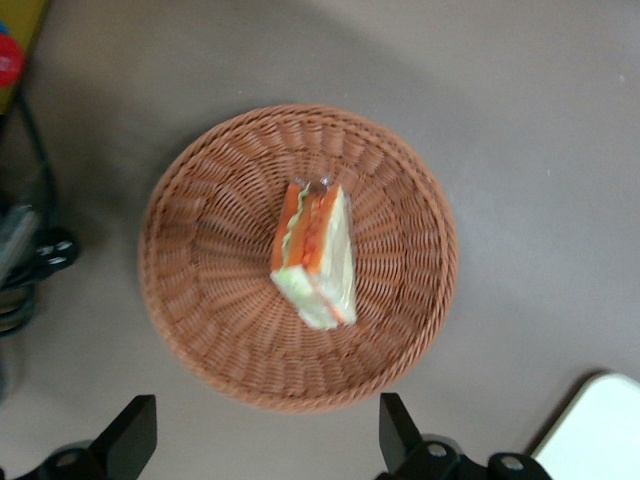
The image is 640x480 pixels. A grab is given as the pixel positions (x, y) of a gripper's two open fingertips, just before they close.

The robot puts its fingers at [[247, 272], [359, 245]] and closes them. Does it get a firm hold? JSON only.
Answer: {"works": true}

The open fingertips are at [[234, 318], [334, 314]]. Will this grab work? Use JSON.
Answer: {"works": false, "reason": "slips"}

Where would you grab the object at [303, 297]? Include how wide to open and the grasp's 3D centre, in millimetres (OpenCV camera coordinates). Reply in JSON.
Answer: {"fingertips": [[251, 284], [360, 270]], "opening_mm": 85, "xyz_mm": [-13, 25, 304]}

